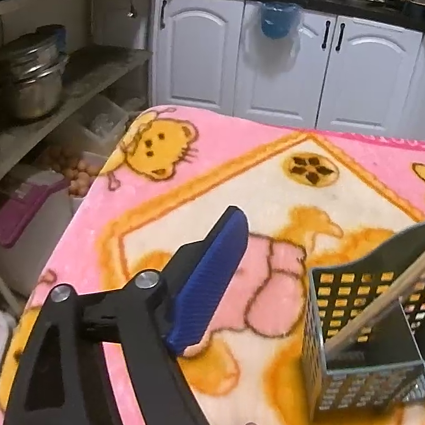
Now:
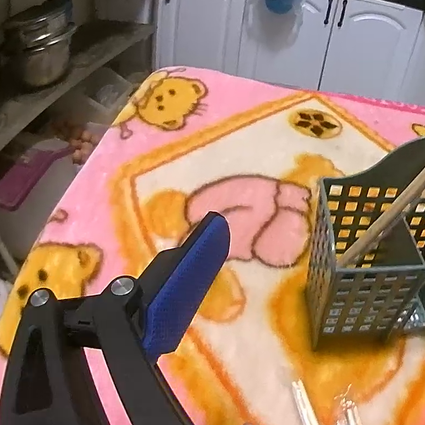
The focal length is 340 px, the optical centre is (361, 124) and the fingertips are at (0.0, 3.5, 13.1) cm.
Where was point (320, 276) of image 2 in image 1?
[315, 354]
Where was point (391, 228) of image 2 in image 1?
[386, 314]
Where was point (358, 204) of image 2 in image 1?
[352, 288]
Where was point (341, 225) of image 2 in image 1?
[334, 307]
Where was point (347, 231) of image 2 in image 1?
[341, 312]
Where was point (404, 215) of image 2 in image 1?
[400, 300]
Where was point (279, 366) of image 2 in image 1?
out of view
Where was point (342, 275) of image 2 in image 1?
[334, 374]
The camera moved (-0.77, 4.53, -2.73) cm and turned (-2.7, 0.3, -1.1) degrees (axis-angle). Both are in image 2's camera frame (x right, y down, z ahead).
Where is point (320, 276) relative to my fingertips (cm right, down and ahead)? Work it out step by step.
In image 1: (315, 354)
Lens distortion: too large to triangulate
Estimated depth ≈ 21.3 cm
Right of the camera ≈ -2.8 cm
Down from the camera ≈ 10.3 cm
Offset = (right, down, depth) − fingertips = (-2.8, 10.3, 21.3) − (0.0, 3.5, 13.1) = (-2.8, 6.8, 8.2) cm
Would the fingertips close on that exact spot? no
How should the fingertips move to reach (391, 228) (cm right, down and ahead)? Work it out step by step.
In image 1: (386, 314)
Lens distortion: too large to triangulate
Estimated depth ≈ 24.8 cm
Right of the camera ≈ 2.3 cm
Down from the camera ≈ 7.8 cm
Offset = (right, down, depth) − fingertips = (2.3, 7.8, 24.8) − (0.0, 3.5, 13.1) = (2.3, 4.3, 11.7) cm
Would the fingertips close on that exact spot? no
